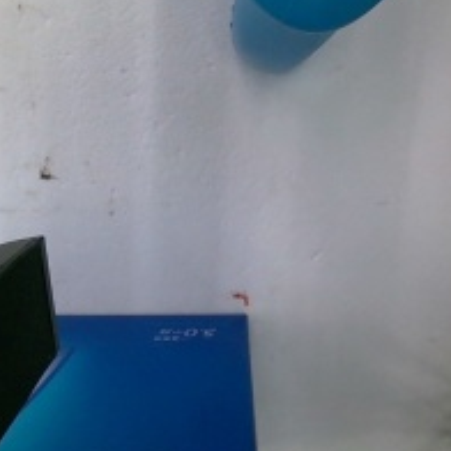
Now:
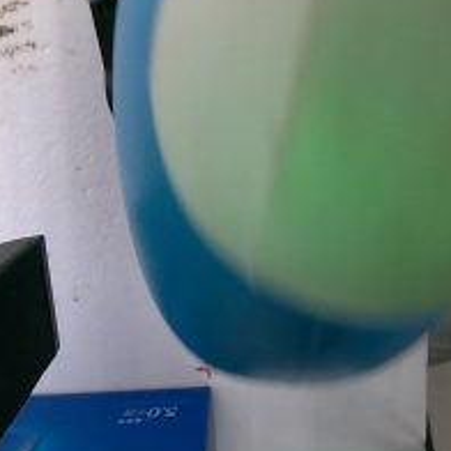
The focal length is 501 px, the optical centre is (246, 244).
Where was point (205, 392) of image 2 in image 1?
[243, 320]
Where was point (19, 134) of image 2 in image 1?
[62, 29]
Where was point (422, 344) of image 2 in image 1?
out of view
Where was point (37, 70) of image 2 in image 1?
out of view
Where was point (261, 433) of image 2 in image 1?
[296, 368]
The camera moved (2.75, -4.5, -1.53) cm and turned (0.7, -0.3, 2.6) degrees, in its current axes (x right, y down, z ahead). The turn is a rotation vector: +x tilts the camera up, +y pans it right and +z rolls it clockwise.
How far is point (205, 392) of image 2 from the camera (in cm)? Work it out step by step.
Same point in image 1: (243, 320)
Lens distortion: small
Corrected for the turn = (243, 320) rotated by (-0.7, 0.3, -2.6) degrees = (249, 326)
Parallax in y = 326 − 392 = -66 px
Pixels from centre = 326 − 244 = 82 px
Depth = (focal length × move down − pixels from centre × move ahead) ÷ parallax = (501 × (-4.5) − 82 × (-1.53)) ÷ (-66) = (-2254.5 − (-125.46)) ÷ (-66) = -2129.04 ÷ (-66) = 32.3 cm
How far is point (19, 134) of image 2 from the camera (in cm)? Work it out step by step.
Same point in image 1: (62, 29)
Lens distortion: small
Corrected for the turn = (62, 29) rotated by (-0.7, 0.3, -2.6) degrees = (57, 45)
Parallax in y = 45 − 134 = -89 px
Pixels from centre = 45 − 244 = -199 px
Depth = (focal length × move down − pixels from centre × move ahead) ÷ parallax = (501 × (-4.5) − (-199) × (-1.53)) ÷ (-89) = (-2254.5 − 304.47) ÷ (-89) = -2558.97 ÷ (-89) = 28.8 cm
